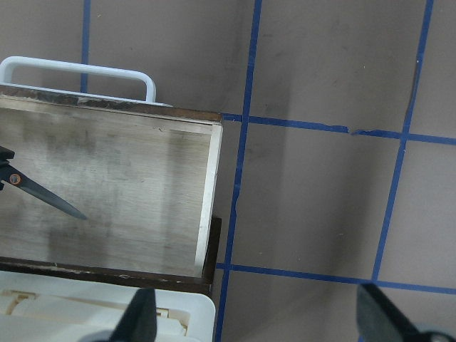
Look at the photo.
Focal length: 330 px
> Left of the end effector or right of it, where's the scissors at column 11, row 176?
left
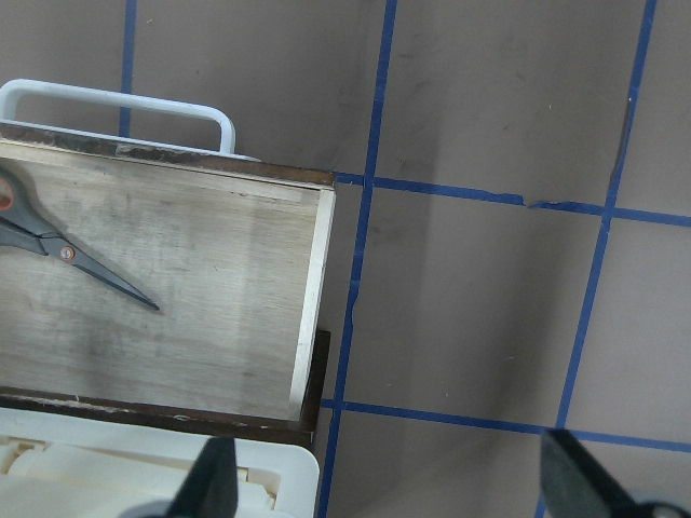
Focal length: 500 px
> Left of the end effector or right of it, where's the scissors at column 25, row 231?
left
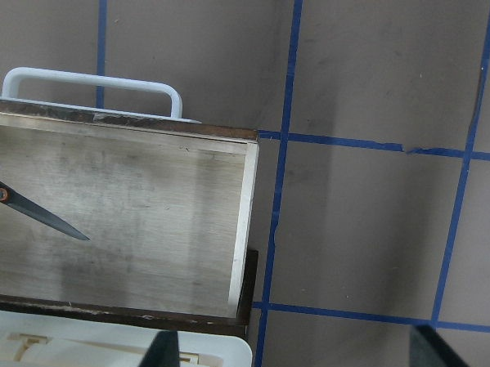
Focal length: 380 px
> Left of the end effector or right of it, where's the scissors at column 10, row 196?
left
